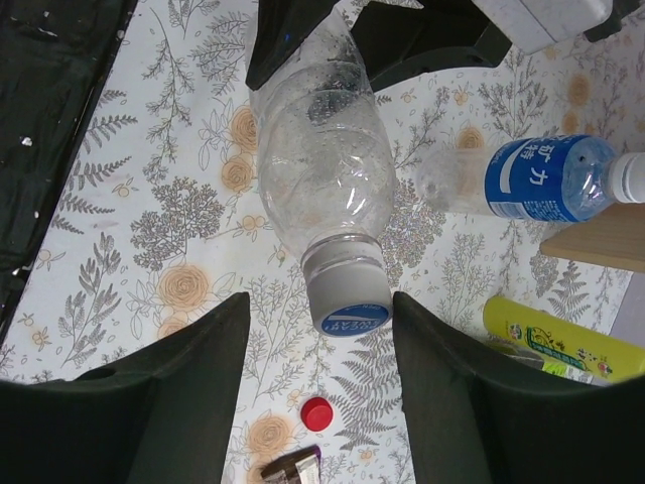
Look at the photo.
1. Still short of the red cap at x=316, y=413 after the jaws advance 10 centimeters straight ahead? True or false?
False.
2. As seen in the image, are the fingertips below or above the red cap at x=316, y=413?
Above.
